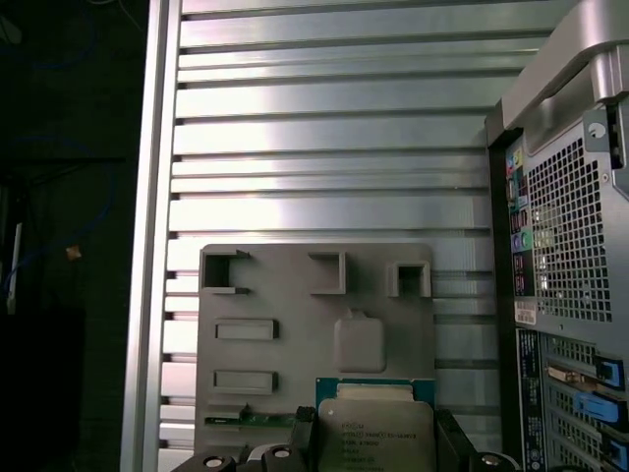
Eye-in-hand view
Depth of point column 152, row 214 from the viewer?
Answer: Its depth is about 39.2 centimeters.
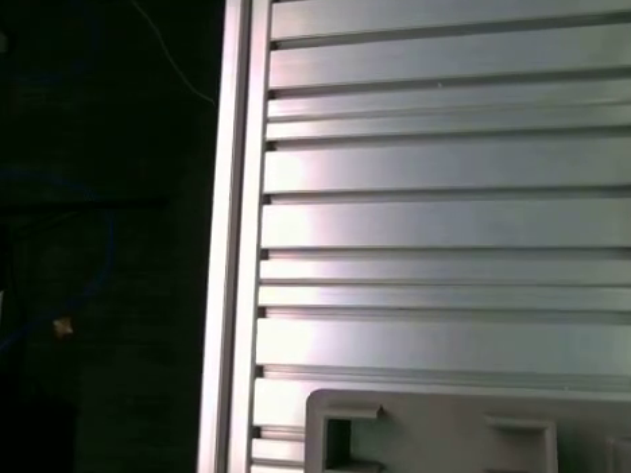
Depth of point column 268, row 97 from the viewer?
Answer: Its depth is about 37.3 centimeters.
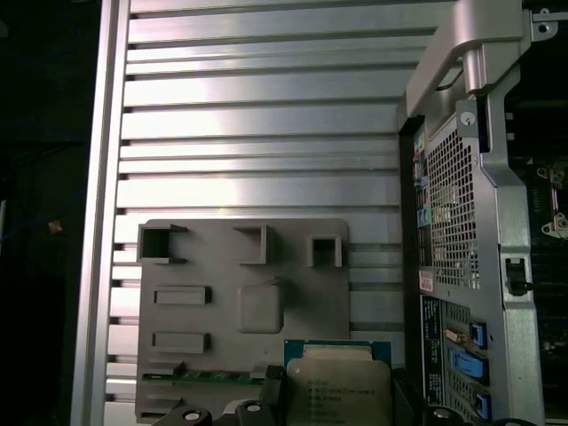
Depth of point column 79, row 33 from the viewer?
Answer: Its depth is about 135.8 centimeters.
